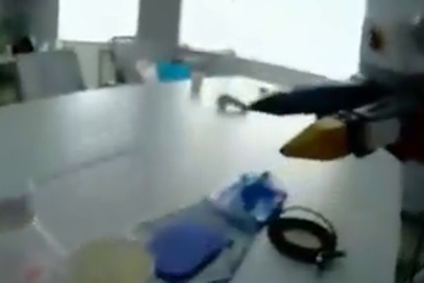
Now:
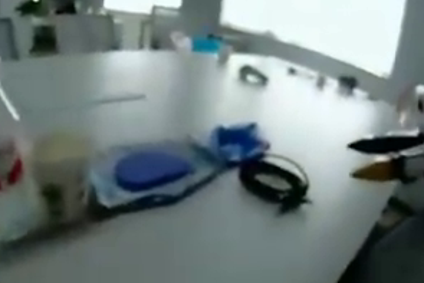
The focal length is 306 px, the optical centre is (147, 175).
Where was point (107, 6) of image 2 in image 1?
[61, 37]
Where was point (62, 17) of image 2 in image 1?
[22, 57]
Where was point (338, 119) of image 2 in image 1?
hidden
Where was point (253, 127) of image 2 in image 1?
[267, 176]
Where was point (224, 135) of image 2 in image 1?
[247, 194]
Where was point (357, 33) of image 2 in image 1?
[319, 42]
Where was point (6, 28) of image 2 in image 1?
out of view
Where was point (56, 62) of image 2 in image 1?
[27, 112]
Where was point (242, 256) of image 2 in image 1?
out of view
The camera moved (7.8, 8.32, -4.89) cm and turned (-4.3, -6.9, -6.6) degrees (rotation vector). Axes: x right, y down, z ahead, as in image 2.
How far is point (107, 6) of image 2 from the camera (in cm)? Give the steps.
In image 1: (61, 37)
Lens distortion: too large to triangulate
Estimated depth ≈ 413.6 cm
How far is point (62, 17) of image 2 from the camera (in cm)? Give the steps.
In image 1: (22, 57)
Lens distortion: too large to triangulate
Estimated depth ≈ 153.0 cm
